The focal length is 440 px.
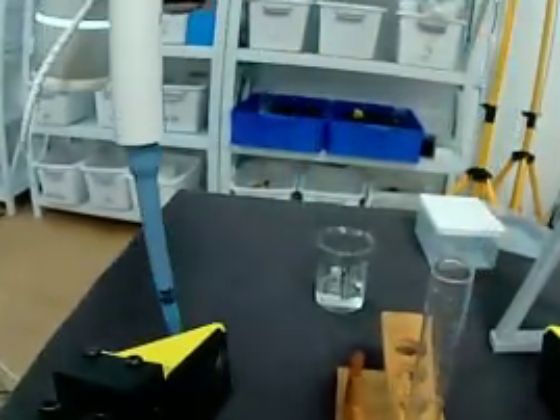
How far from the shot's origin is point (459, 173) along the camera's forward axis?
1.945 meters

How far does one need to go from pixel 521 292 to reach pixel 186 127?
189.2cm

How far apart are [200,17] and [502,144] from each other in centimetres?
177.9

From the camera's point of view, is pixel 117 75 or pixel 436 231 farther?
pixel 436 231

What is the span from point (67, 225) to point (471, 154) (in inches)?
87.72

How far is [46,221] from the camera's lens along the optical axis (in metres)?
2.305

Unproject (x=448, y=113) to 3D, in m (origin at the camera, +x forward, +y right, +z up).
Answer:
(2.279, 0.929, 0.543)

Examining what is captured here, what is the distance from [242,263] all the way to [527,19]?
226.3cm

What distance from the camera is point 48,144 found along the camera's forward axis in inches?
94.17

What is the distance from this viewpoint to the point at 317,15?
183.5cm

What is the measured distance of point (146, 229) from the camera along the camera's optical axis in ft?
0.692

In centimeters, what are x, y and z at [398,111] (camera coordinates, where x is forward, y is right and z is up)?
(222.9, 62.0, 52.7)

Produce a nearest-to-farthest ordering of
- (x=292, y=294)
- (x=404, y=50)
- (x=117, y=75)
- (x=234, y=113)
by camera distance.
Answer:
(x=117, y=75) < (x=292, y=294) < (x=404, y=50) < (x=234, y=113)

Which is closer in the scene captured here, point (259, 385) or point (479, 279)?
point (259, 385)

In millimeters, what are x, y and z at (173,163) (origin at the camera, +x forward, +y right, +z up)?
(2275, -568, 236)

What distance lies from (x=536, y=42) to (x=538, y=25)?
3.93 inches

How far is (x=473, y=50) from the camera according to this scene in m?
1.992

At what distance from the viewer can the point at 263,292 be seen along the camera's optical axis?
21.01 inches

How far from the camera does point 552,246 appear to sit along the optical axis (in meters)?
0.369

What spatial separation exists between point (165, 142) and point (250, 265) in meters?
1.641

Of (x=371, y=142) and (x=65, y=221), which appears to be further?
(x=65, y=221)

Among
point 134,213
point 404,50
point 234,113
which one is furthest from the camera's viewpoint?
point 134,213

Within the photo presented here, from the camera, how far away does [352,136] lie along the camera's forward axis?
1.825 m
